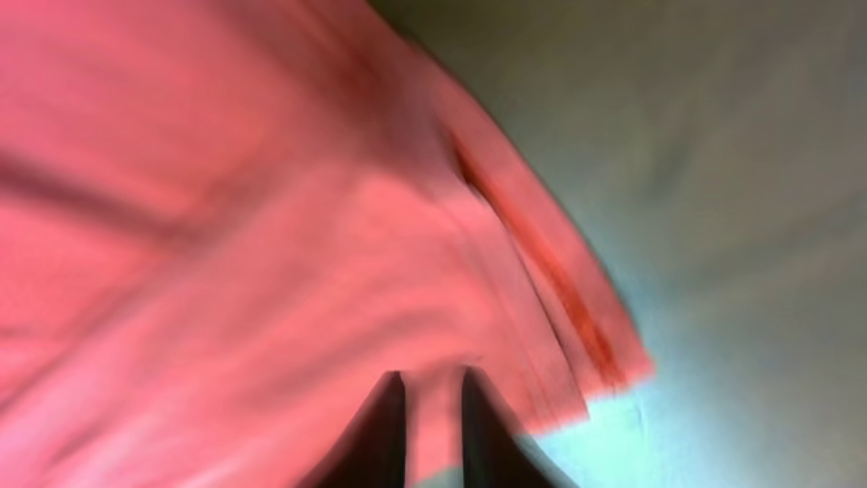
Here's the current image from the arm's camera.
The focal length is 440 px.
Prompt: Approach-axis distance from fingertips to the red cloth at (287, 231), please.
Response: About 0.065m.

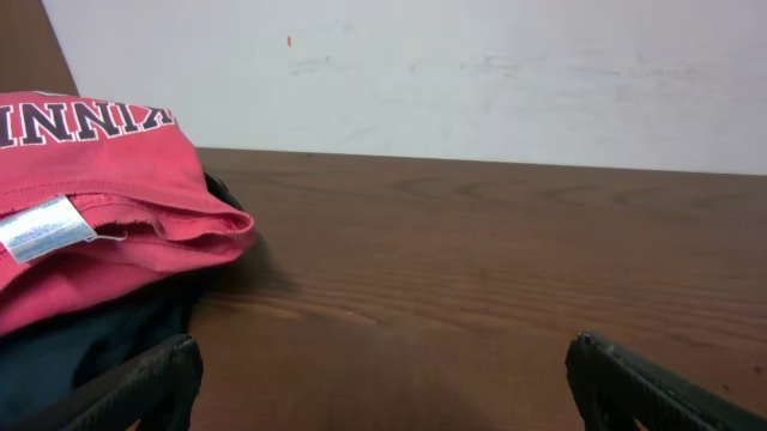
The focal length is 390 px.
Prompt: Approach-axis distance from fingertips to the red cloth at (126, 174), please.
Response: About 0.158m.

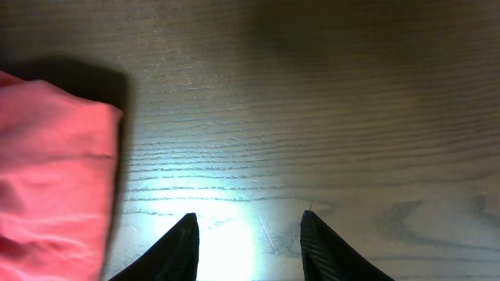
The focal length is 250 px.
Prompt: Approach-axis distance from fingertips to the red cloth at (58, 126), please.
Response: About 0.079m.

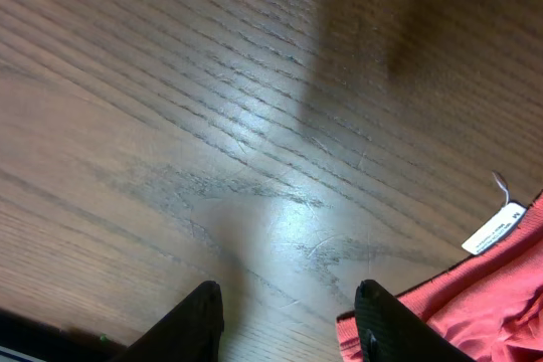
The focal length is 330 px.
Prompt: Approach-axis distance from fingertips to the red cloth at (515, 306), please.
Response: About 0.049m.

